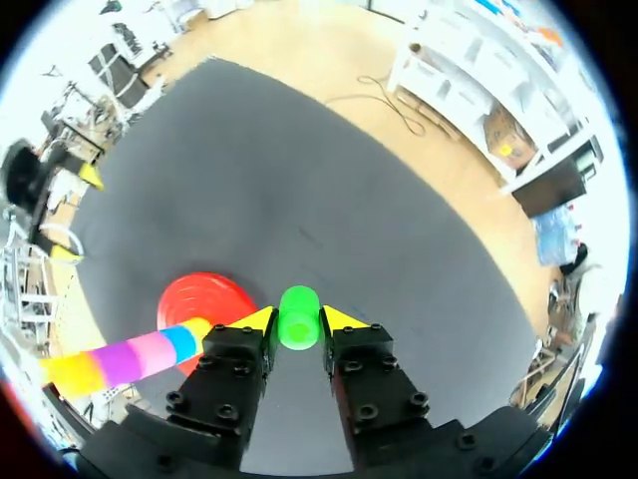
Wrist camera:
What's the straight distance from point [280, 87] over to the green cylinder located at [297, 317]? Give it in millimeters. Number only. 398
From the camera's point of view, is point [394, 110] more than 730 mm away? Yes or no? Yes
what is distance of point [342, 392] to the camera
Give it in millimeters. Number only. 64
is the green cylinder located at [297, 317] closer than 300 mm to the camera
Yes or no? Yes
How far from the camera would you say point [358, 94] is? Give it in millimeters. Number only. 1180
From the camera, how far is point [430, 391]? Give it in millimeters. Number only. 219
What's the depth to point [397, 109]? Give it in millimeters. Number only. 1138
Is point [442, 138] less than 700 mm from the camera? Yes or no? No
